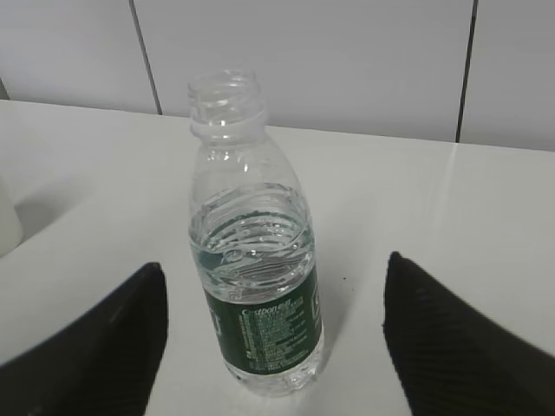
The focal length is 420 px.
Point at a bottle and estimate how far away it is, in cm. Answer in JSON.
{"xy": [251, 237], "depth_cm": 19.3}
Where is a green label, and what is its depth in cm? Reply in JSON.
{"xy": [264, 338], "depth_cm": 21.0}
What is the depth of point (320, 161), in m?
0.460
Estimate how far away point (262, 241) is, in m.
0.193
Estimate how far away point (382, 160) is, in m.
0.447
